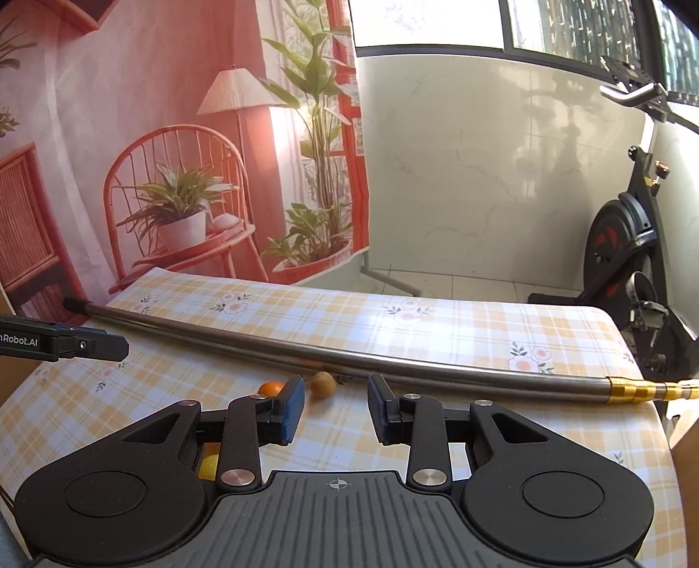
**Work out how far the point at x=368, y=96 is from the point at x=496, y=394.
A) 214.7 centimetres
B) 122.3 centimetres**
B

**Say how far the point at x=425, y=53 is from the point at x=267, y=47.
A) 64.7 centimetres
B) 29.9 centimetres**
A

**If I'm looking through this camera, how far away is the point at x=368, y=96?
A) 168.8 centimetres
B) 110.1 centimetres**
B

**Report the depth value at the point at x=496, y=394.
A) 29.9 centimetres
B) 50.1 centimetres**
A

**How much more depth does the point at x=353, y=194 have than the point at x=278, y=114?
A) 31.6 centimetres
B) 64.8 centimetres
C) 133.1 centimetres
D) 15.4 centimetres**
A

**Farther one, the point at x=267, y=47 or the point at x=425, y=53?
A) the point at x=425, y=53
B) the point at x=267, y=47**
A

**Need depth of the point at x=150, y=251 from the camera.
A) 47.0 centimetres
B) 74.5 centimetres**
B

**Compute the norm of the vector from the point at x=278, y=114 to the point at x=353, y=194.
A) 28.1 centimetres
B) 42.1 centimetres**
B

